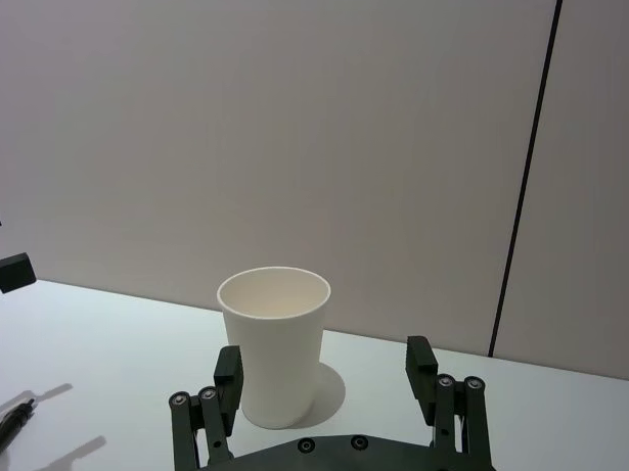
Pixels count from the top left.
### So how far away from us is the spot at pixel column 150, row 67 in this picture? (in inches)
It's roughly 16.4 inches from the lens.

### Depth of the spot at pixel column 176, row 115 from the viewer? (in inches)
The depth is 16.8 inches.

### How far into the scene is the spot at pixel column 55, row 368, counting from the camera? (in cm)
Looks like 40.6 centimeters.

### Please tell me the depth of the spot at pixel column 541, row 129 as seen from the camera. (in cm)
Somewhere near 33.0 centimeters.

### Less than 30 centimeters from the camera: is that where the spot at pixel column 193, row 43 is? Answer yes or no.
No.

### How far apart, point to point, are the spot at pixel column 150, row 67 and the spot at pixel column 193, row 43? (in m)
My estimate is 0.059 meters.

